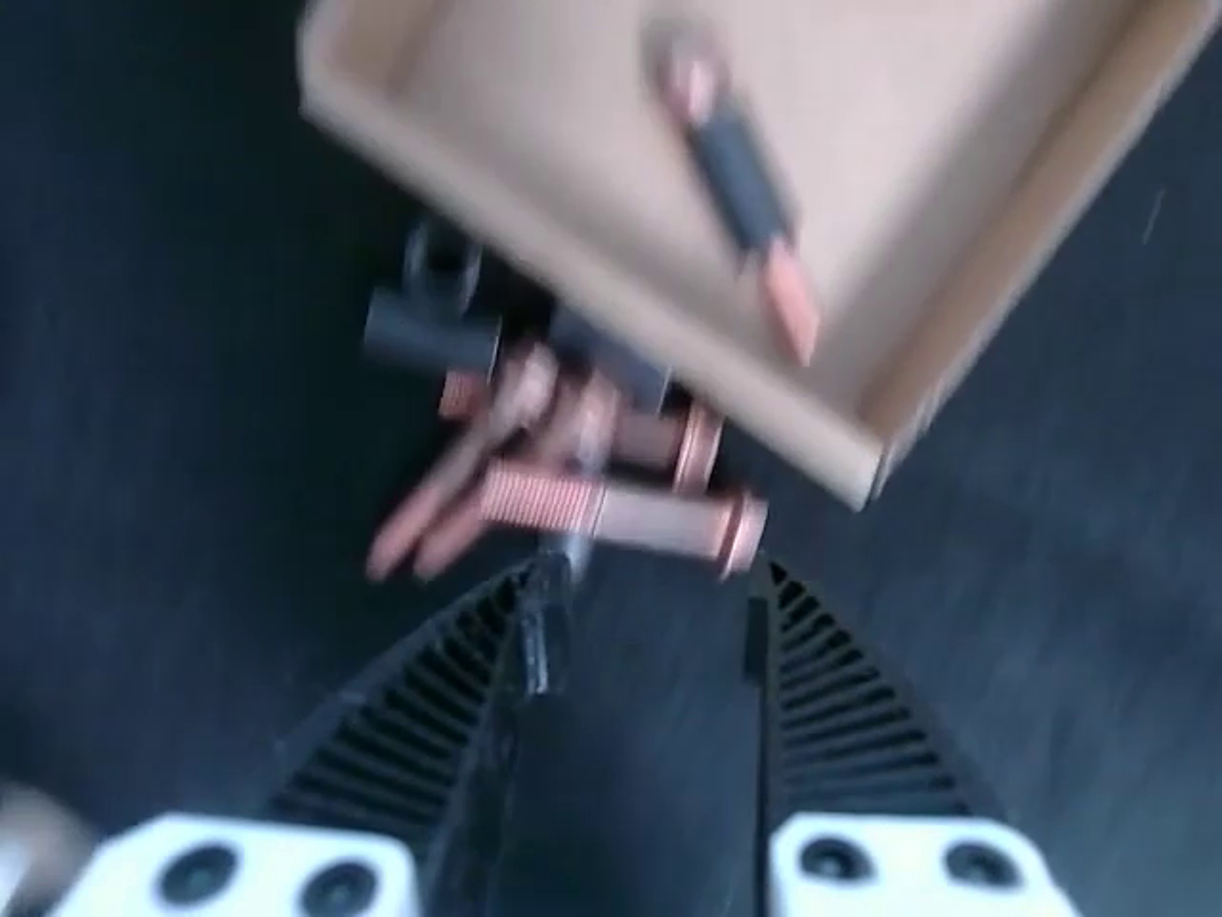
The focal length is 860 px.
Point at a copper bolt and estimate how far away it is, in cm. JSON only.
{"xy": [718, 530], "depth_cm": 23.1}
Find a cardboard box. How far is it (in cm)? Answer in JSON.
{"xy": [944, 134], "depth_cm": 22.5}
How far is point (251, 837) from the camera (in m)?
0.077
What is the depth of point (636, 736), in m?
0.258
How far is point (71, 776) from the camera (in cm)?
26.7
